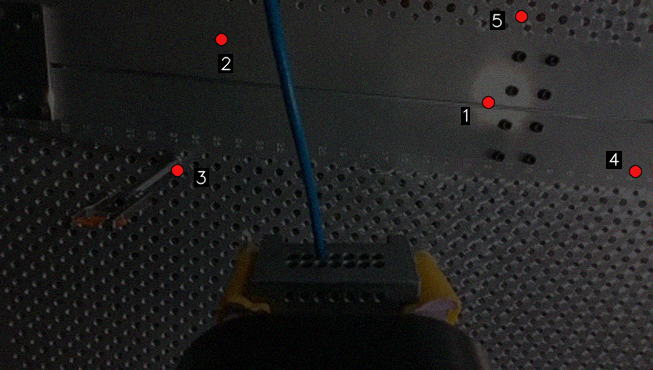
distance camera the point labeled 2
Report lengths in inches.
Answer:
Along the camera's viewing axis, the point labeled 2 is 16.1 inches out.
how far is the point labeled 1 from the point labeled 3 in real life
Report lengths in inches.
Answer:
The direct distance between the point labeled 3 and the point labeled 1 works out to 11.8 inches.
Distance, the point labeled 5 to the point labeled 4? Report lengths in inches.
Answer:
The distance separating the point labeled 5 and the point labeled 4 is roughly 7.5 inches.
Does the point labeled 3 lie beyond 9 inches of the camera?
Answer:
Yes.
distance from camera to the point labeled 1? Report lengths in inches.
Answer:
The point labeled 1 has a depth from the camera of 16.9 inches.
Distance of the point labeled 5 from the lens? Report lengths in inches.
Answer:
The distance between the lens and the point labeled 5 is 16.0 inches.
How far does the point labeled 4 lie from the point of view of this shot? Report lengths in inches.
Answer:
Along the camera's viewing axis, the point labeled 4 is 17.7 inches out.
